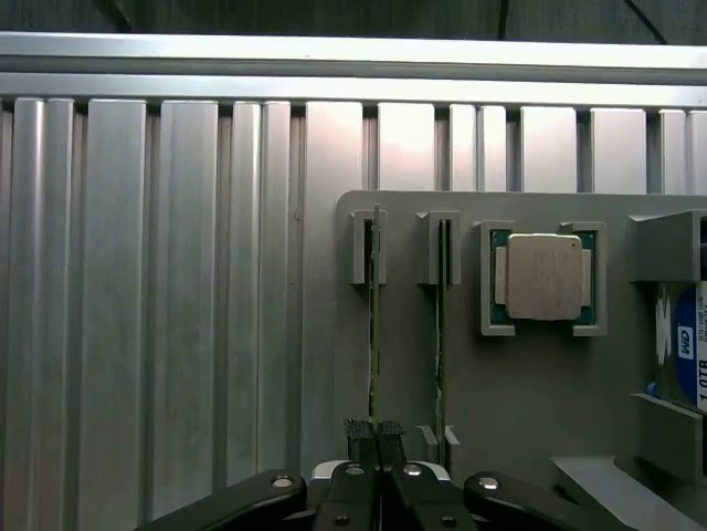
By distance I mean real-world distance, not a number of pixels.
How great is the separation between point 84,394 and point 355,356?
147 millimetres

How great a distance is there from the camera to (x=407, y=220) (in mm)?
232

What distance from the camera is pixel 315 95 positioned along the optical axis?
0.24m

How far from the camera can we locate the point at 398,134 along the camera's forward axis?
23.9 cm

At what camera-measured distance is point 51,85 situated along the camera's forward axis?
23.6 centimetres

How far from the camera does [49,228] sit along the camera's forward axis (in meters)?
0.23

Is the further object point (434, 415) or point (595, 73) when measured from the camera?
point (595, 73)

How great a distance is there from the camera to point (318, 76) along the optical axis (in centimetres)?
24.1

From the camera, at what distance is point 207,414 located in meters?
0.23

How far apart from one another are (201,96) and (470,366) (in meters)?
0.21

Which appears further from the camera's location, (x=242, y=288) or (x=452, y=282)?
(x=242, y=288)

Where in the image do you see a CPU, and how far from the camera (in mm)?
(542, 277), 216 mm

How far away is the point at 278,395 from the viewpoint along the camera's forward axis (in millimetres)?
234

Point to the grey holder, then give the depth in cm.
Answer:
(530, 387), 22.9 cm

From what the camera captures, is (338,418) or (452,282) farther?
(338,418)

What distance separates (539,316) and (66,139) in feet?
0.88

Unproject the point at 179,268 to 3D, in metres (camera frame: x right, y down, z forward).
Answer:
(-0.094, -0.001, 0.235)

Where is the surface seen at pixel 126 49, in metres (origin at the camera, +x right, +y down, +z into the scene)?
(-0.125, -0.122, 0.237)

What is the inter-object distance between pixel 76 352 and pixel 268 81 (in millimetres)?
181

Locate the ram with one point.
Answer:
(373, 332)
